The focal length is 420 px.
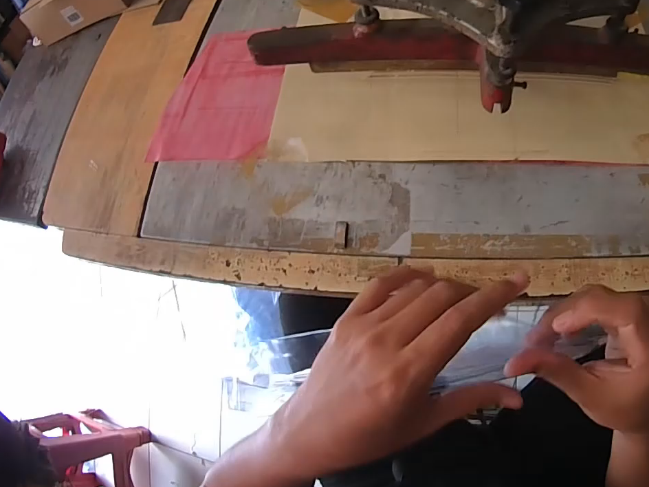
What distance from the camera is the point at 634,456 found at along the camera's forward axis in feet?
0.812

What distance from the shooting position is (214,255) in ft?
1.398

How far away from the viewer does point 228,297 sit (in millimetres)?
1308

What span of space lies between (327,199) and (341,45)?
148 mm

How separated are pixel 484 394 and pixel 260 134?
13.41 inches

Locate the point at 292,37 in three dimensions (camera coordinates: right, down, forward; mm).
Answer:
(-40, -198, 384)

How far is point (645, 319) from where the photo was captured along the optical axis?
174mm

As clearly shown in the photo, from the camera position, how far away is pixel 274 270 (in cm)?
40.6

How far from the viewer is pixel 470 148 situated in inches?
14.99

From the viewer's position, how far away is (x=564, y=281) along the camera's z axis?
33.3 centimetres

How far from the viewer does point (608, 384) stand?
20.8 cm

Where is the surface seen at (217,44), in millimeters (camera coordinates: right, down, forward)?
(-159, -255, 515)

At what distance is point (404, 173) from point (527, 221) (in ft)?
0.411

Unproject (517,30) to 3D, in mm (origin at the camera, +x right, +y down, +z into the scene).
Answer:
(131, -151, 249)

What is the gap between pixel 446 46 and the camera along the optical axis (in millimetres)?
357

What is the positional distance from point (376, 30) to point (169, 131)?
0.917ft
